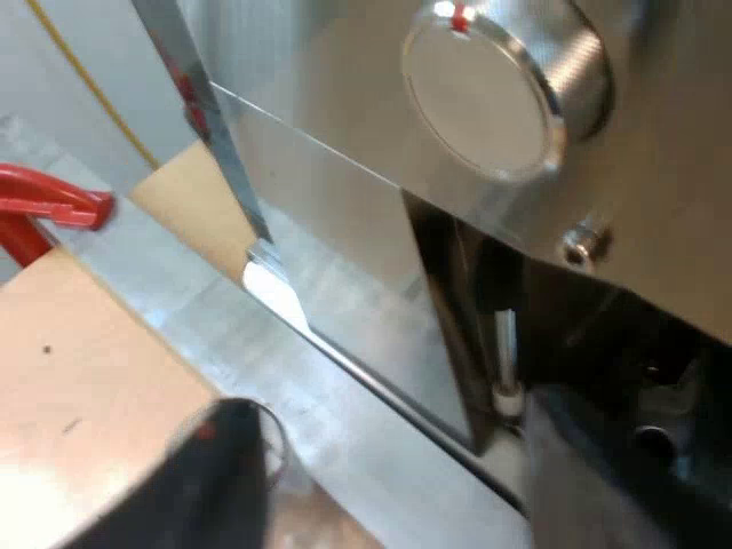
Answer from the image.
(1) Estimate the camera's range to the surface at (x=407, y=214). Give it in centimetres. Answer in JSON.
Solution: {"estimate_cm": 20.9}
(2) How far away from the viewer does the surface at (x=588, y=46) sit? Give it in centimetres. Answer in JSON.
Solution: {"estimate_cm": 11.8}
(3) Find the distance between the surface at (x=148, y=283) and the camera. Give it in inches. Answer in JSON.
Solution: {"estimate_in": 16.2}
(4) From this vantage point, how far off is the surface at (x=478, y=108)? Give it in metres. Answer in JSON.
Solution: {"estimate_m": 0.135}
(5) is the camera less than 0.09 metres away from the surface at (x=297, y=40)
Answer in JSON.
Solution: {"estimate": false}
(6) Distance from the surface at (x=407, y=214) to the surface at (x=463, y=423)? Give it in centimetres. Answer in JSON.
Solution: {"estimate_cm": 13.0}
